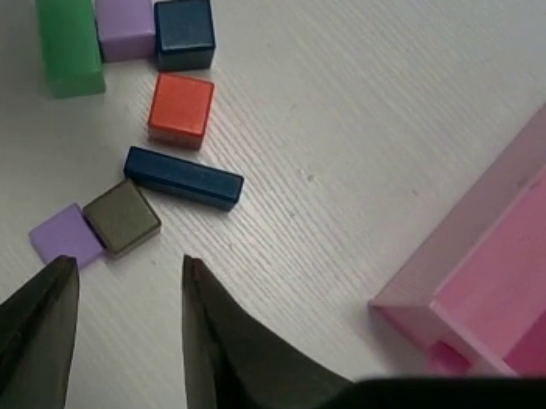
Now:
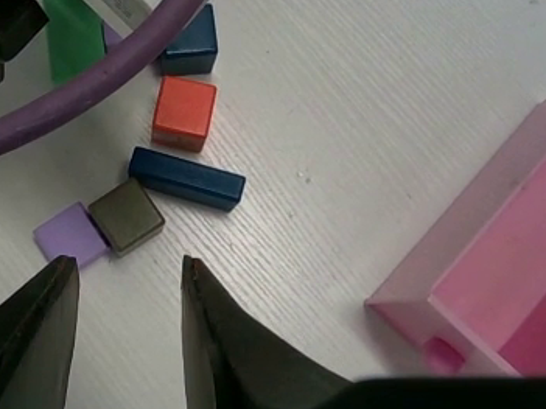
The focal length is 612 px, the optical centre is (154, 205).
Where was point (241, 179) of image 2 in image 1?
[240, 179]
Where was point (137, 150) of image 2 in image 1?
[133, 149]
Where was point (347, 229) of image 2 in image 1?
[351, 228]
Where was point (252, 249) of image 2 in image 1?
[253, 249]
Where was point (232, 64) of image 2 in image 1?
[231, 58]
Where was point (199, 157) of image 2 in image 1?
[198, 156]
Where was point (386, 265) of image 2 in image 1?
[391, 264]
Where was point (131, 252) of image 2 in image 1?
[128, 254]
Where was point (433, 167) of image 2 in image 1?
[440, 163]
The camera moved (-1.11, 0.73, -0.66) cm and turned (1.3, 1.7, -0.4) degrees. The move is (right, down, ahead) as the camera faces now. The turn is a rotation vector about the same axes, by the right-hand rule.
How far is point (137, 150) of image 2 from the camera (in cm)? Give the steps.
Same point in image 1: (133, 149)
Lens distortion: small
Without the rotation = (133, 149) rotated by (-1.3, -1.7, 0.4) degrees = (115, 163)
Parallax in x = 115 - 137 = -22 px
Pixels from centre = 115 - 154 = -39 px
Depth = (focal length · move right - pixels from centre · move ahead) / parallax = (612 · (-1.11) - (-39) · (-0.66)) / (-22) = (-679.32 - 25.74) / (-22) = -705.06 / (-22) = 32.0 cm
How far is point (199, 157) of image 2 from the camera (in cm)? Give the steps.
Same point in image 1: (198, 156)
Lens distortion: small
Without the rotation = (198, 156) rotated by (-1.3, -1.7, 0.4) degrees = (180, 170)
Parallax in x = 180 - 199 = -19 px
Pixels from centre = 180 - 154 = 26 px
Depth = (focal length · move right - pixels from centre · move ahead) / parallax = (612 · (-1.11) - 26 · (-0.66)) / (-19) = (-679.32 - (-17.16)) / (-19) = -662.16 / (-19) = 34.9 cm
